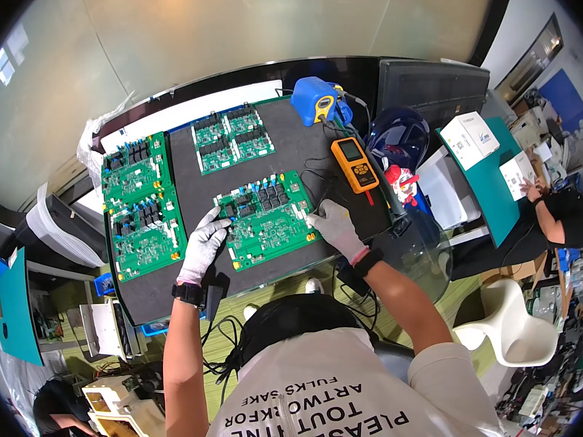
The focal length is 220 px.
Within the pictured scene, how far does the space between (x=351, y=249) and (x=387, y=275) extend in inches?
3.11

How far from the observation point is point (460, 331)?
3.706 feet

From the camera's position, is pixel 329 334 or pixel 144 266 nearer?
pixel 329 334

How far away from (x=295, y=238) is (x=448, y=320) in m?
1.507

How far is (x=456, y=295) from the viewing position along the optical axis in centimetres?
123.1

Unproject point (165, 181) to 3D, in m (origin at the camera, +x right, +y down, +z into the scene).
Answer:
(-0.300, -0.088, 0.466)

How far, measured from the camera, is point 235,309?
116.1 centimetres

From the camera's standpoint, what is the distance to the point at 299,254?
0.463m

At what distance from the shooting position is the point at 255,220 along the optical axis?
474 mm

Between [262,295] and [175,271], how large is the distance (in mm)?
884

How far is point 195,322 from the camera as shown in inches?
13.02

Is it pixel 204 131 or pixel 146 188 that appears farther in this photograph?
pixel 204 131

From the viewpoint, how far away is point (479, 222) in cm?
124.1

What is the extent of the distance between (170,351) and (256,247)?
0.266m

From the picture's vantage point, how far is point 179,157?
51.0cm

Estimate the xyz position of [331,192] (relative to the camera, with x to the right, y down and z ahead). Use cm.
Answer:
(9.4, -6.0, 51.5)

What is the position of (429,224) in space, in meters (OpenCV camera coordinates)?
(0.733, 0.027, 1.023)

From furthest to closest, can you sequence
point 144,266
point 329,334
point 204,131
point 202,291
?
point 204,131 > point 144,266 > point 202,291 > point 329,334

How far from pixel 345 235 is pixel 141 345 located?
1.203 metres

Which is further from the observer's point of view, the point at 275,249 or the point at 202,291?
the point at 275,249

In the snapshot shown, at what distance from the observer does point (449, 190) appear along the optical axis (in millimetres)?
981

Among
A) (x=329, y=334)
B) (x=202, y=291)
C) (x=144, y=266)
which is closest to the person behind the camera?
(x=329, y=334)

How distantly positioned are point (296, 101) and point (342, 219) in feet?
1.232
